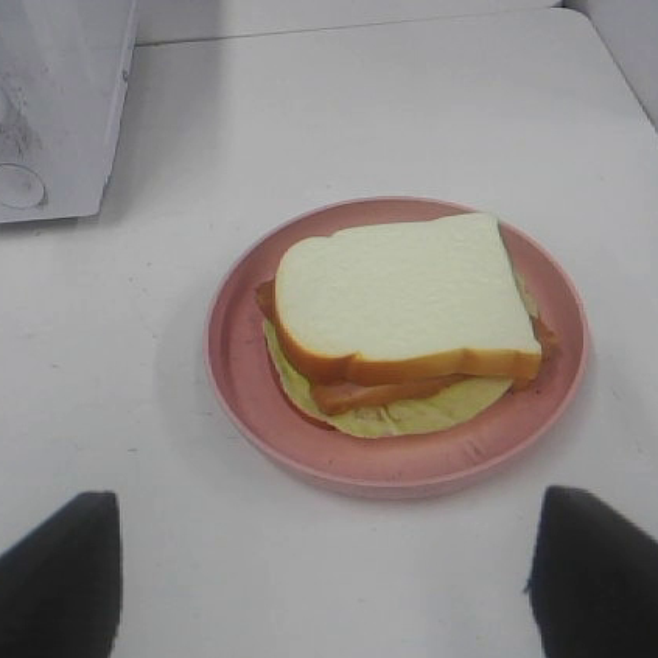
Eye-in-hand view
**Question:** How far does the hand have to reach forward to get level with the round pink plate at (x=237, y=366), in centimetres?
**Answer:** 30 cm

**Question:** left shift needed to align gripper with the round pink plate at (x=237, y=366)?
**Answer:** yep

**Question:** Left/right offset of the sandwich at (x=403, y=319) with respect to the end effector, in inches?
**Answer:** right: 2 in

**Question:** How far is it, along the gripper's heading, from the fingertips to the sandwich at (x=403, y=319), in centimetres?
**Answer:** 27 cm

